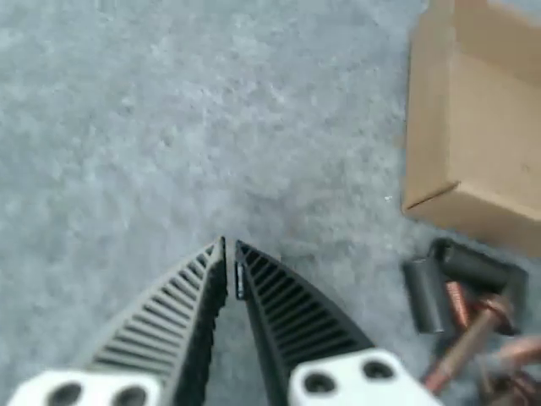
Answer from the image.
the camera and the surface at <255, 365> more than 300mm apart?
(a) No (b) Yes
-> (a) No
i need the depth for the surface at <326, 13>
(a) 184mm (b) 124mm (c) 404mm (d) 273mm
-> (d) 273mm
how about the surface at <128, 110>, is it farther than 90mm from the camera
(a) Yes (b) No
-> (a) Yes
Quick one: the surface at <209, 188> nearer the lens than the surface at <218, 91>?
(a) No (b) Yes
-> (b) Yes
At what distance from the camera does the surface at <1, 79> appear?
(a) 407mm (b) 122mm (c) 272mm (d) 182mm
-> (d) 182mm
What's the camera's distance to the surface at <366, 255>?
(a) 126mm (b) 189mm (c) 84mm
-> (b) 189mm
